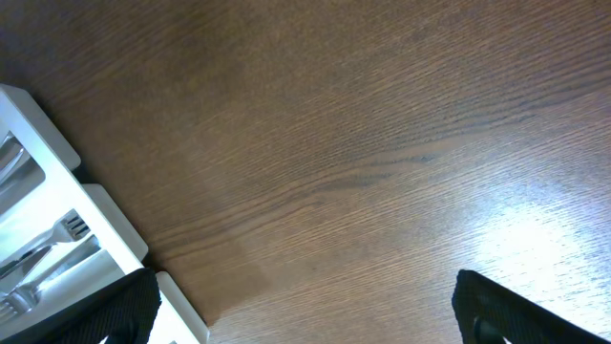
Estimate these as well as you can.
how far up or down should you move the gripper, in its own frame, to line up on the fork at (22,300)?
A. 19.1 cm up B. 19.1 cm down
Answer: B. 19.1 cm down
Identify whether the fork at (22,300) is left or right of the gripper in the image.
A. right B. left
Answer: B. left
would 7 cm of forward travel leave the gripper short of the fork at (22,300)
A. No B. Yes
Answer: B. Yes
